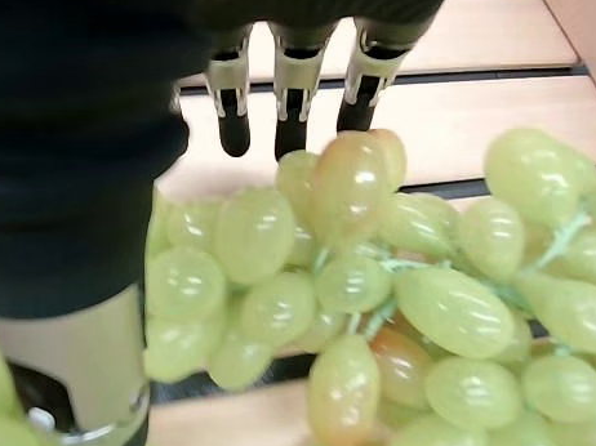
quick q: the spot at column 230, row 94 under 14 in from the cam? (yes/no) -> Yes.
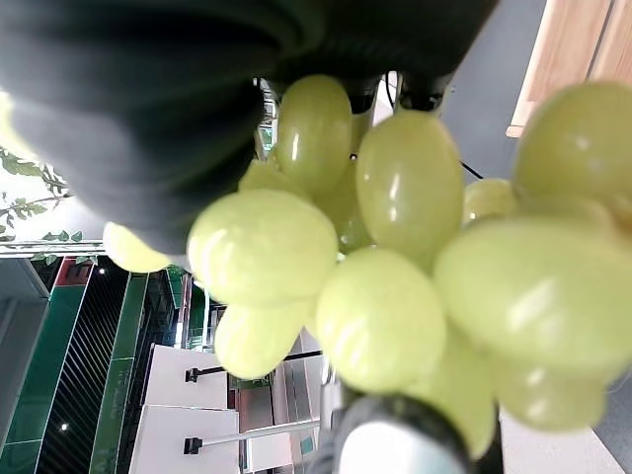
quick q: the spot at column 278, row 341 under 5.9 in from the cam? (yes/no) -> Yes.
